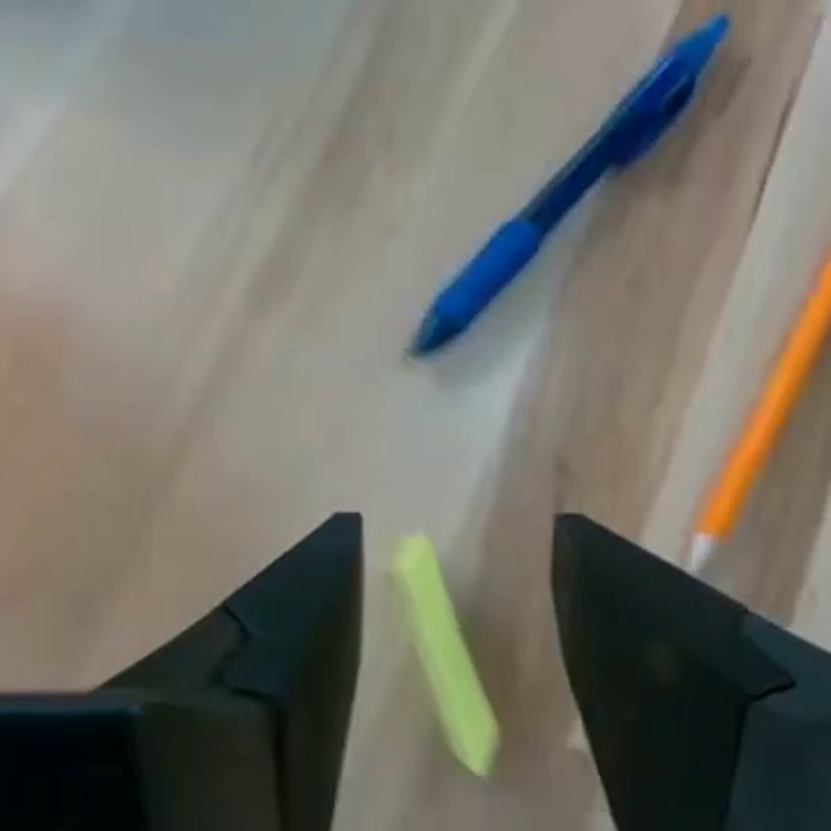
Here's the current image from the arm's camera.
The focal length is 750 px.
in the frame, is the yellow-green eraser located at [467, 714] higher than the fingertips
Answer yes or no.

No.

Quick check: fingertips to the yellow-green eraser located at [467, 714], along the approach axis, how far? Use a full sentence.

The fingertips would come level with the yellow-green eraser located at [467, 714] after a forward move of 1.7 in.

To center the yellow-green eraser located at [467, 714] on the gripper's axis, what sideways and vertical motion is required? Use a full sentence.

The in-plane displacement from the gripper axis to the yellow-green eraser located at [467, 714] amounts to 0.2 in right and 2.7 in down.

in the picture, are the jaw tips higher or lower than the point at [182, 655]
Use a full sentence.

The jaw tips are higher in the picture.

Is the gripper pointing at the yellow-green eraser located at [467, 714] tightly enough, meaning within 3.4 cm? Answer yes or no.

No.

